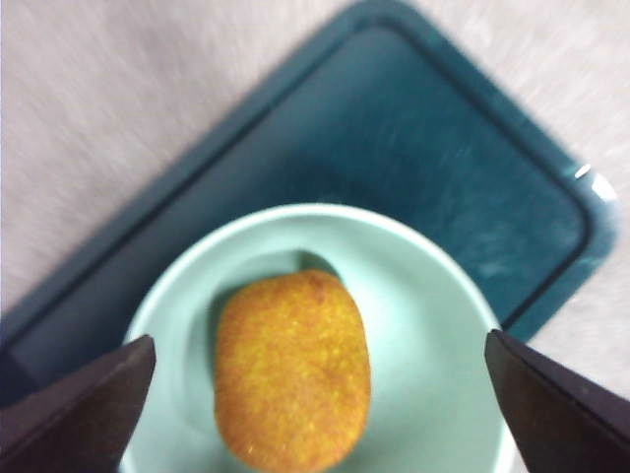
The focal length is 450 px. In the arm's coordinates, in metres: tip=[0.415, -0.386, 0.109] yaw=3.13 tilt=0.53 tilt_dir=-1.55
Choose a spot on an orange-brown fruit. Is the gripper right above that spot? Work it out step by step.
Orange-brown fruit: pixel (292, 370)
Where the gripper would land: (327, 339)
Gap right in the picture: about -0.012 m
Gap up in the picture: about -0.010 m
Picture right, in the arm's axes = (cos(yaw), sin(yaw)) = (cos(3.13), sin(3.13)) = (-1.000, 0.012)
Picture up, in the arm's axes = (-sin(yaw), cos(yaw)) = (-0.012, -1.000)
Move = gap right * picture right + gap up * picture up = -0.012 * (-1.000, 0.012) + (-0.010) * (-0.012, -1.000) = (0.012, 0.010) m
Goal = tip + move = (0.415, -0.386) + (0.012, 0.010) = (0.427, -0.376) m
Length of the move = sqrt(0.012^2 + 0.010^2) = 0.016 m
Lined up (within 0.02 m)? 0.016 < 0.02, so yes
